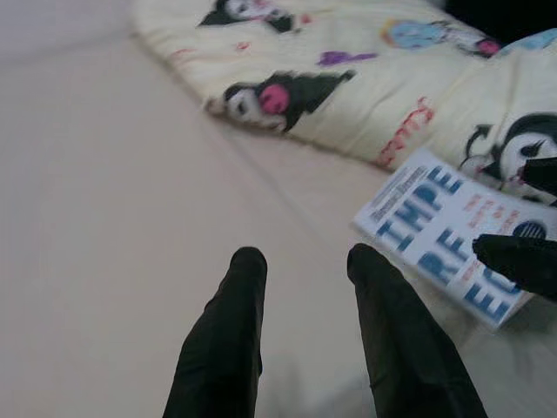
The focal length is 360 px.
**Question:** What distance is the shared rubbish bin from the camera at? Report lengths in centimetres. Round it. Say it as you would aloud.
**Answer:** not in this picture

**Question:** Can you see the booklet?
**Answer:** yes

